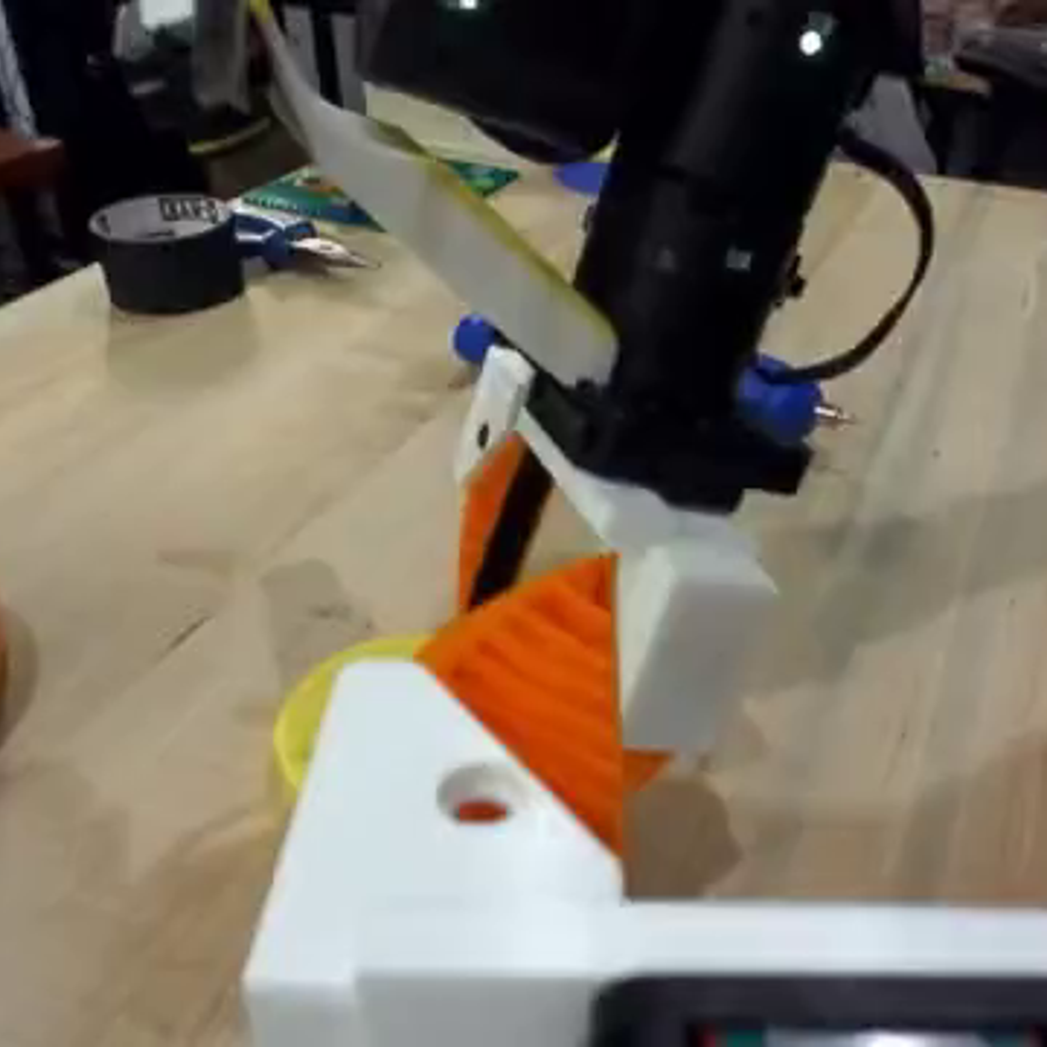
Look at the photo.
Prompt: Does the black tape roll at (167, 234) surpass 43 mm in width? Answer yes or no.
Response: Yes

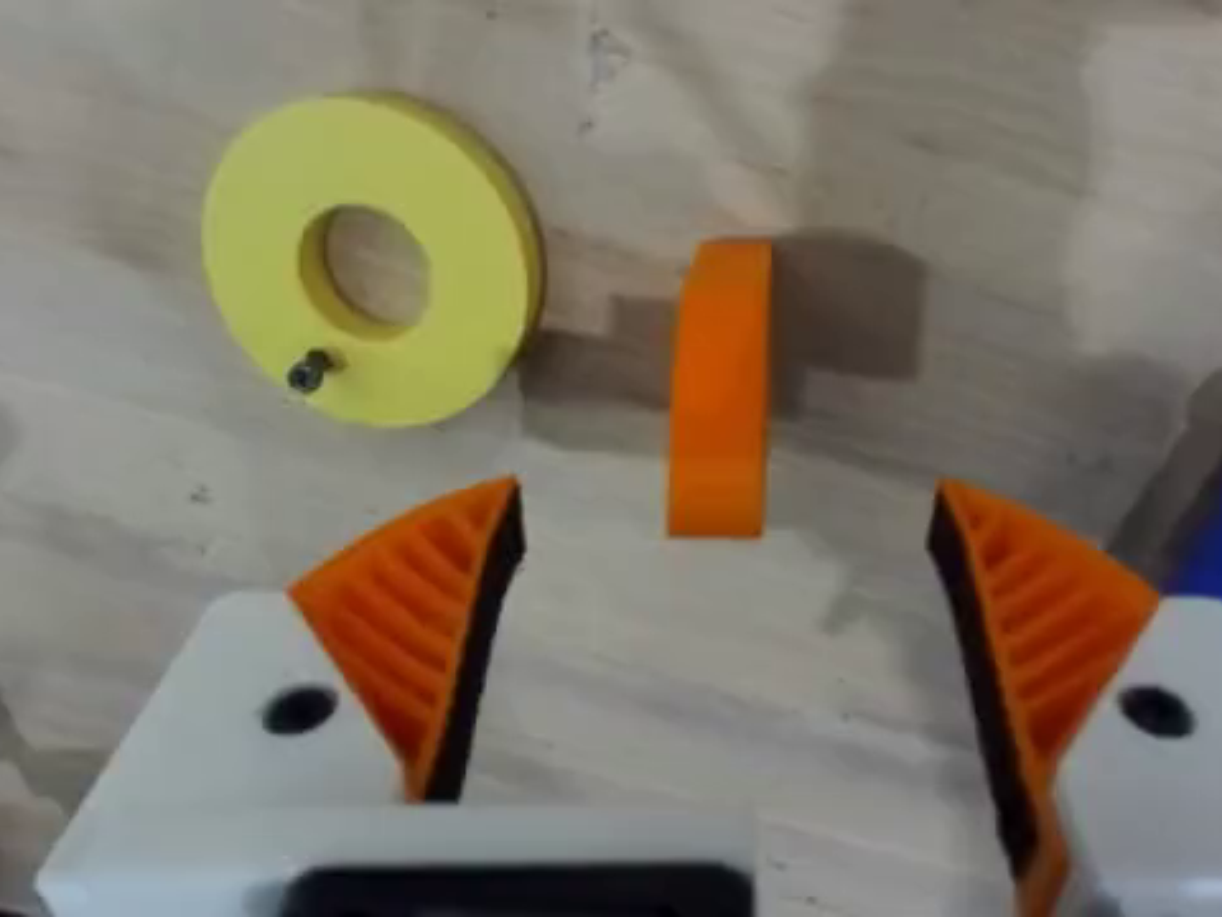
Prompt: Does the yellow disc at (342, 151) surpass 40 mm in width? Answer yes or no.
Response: Yes

